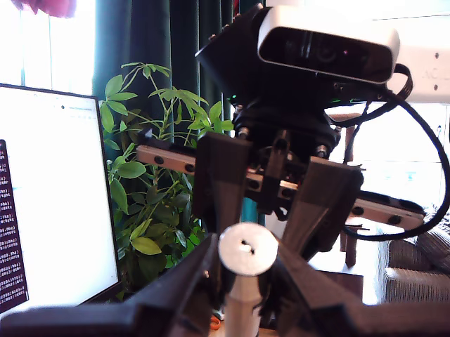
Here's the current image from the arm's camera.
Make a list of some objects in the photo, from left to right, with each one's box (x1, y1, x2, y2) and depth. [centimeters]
computer monitor: [0, 84, 120, 317]; 43.3 cm
dark green curtain: [93, 0, 258, 222]; 77.9 cm
green leafy plant: [100, 62, 233, 292]; 62.4 cm
striped sofa: [373, 223, 450, 303]; 246.3 cm

